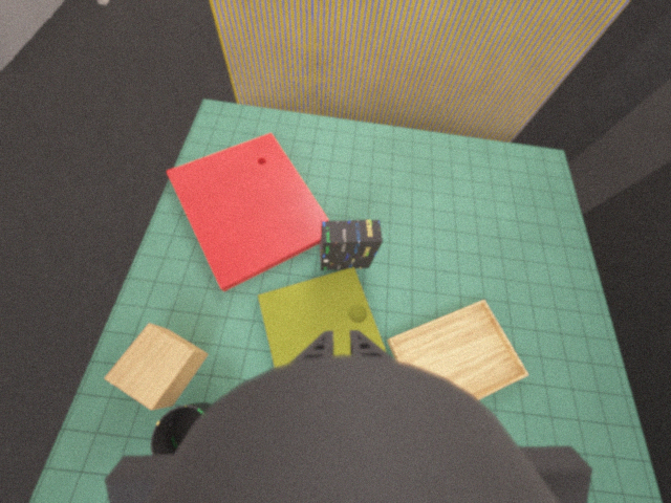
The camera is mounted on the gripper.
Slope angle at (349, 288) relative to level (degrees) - 0 degrees
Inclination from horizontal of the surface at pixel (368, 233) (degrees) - 0 degrees
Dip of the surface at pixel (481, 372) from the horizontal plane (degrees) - 0 degrees
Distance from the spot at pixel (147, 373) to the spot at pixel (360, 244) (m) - 0.225 metres
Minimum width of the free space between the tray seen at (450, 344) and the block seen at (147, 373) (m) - 0.192 metres
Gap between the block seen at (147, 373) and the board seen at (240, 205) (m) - 0.062 metres
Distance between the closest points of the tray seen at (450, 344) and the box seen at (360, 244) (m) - 0.085 metres
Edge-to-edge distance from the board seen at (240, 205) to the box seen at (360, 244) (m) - 0.009 metres
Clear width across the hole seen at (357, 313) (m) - 0.020 metres
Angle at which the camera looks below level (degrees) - 66 degrees
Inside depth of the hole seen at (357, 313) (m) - 0.005 metres
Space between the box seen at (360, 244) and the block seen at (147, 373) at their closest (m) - 0.150 metres
